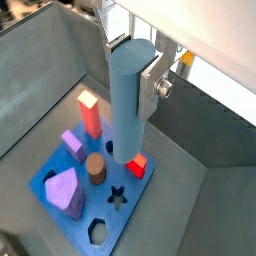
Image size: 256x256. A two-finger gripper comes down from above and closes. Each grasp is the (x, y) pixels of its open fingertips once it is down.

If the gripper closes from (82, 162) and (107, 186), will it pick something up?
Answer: Yes

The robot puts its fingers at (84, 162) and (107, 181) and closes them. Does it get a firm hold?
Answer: Yes

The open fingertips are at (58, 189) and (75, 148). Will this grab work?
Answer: No

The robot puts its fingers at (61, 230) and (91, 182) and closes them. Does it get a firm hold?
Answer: No

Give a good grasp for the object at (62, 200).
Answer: [[52, 217], [84, 174]]

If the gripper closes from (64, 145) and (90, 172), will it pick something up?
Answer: No

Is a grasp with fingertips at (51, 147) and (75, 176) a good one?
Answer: No

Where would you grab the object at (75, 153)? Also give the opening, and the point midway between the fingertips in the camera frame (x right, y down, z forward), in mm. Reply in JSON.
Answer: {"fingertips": [[67, 157], [81, 140]], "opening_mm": 44, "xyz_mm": [-126, 39, 391]}

